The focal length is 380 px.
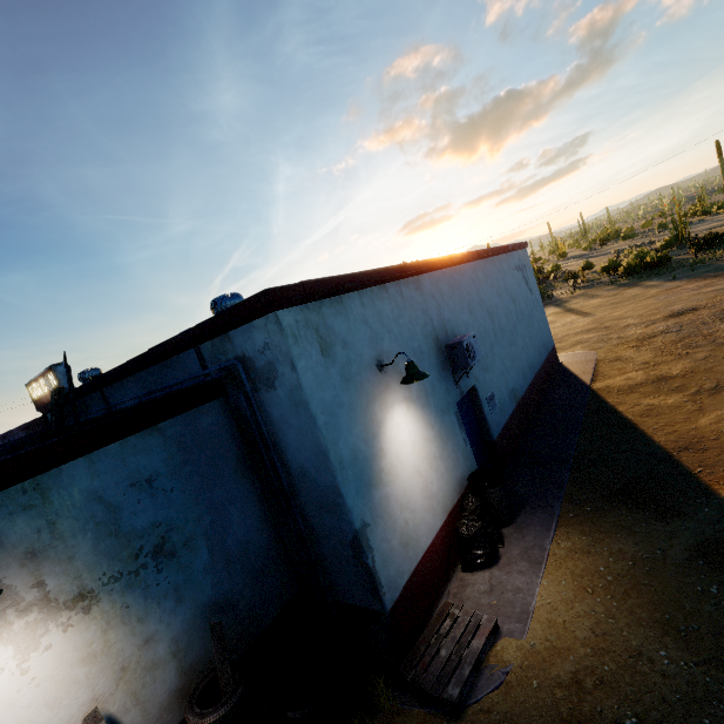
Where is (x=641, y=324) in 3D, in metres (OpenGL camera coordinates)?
(12.33, 1.67, -16.70)

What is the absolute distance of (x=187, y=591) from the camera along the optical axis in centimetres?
452

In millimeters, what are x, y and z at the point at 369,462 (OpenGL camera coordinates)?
(94, -1359, -5088)

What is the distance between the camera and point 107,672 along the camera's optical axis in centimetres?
381

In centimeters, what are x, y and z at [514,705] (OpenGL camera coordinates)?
(163, -366, -405)

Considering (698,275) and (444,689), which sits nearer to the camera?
(444,689)

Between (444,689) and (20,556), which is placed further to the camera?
(444,689)

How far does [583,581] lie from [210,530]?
16.8ft

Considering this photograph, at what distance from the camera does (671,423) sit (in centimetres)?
835

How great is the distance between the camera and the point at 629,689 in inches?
151

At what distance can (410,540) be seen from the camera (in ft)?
17.9

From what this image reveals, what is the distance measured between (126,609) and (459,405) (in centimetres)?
626

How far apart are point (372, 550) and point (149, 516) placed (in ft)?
8.90

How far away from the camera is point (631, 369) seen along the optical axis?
478 inches

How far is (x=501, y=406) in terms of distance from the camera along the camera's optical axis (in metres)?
9.32

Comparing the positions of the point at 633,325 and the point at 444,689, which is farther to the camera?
the point at 633,325

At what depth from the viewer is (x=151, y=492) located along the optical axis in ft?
14.5

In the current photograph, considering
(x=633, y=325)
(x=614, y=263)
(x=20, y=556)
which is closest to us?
(x=20, y=556)

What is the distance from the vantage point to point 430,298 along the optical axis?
747 centimetres

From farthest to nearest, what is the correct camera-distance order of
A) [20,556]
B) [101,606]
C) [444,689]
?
[444,689] → [101,606] → [20,556]

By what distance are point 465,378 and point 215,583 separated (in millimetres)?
5744

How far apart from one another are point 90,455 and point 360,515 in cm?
315

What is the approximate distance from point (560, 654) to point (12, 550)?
5841 millimetres
